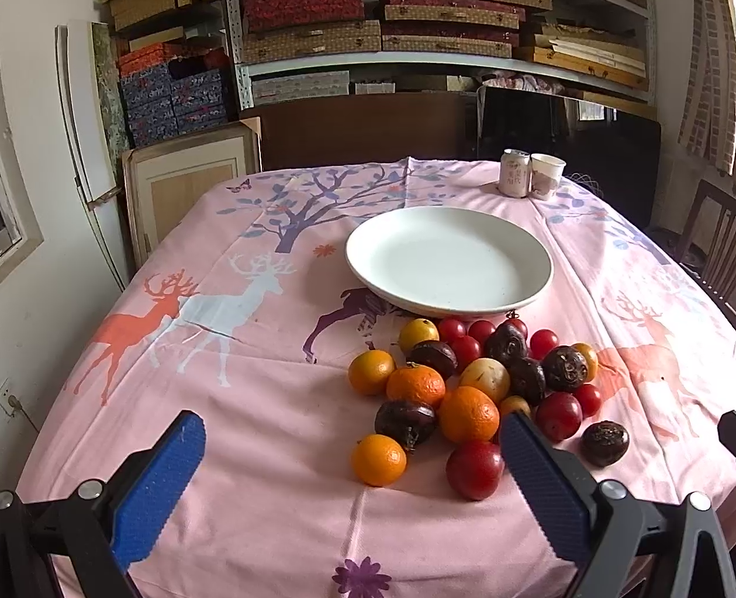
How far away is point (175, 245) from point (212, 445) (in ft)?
1.329

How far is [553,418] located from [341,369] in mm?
190

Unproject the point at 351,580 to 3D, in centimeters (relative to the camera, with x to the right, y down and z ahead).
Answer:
(-0.8, 16.6, 16.5)

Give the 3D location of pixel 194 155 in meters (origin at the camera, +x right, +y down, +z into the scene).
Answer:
(-0.703, -0.599, 1.276)

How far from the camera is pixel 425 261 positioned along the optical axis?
1.527ft

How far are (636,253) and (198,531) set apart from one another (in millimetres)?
672

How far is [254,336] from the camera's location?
14.35 inches

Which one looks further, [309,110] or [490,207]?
[309,110]

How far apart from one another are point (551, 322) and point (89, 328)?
156.1 centimetres

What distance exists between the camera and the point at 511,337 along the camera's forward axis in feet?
0.995

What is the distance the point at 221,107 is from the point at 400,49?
781mm

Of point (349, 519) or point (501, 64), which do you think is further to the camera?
point (501, 64)

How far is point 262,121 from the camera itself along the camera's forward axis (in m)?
1.292

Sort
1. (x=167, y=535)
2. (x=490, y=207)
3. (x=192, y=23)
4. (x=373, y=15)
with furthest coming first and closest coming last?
(x=192, y=23), (x=373, y=15), (x=490, y=207), (x=167, y=535)

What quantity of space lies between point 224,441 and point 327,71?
1435mm

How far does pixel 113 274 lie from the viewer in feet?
4.333

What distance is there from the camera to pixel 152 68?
115.2 cm

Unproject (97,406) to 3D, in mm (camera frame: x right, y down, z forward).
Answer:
(-263, 102, 265)

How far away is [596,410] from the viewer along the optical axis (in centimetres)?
25.1

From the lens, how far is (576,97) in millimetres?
1212

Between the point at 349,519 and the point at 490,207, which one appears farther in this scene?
the point at 490,207

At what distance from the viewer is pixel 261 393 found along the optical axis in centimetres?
30.1

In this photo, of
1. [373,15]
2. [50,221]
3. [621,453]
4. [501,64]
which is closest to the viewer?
[621,453]
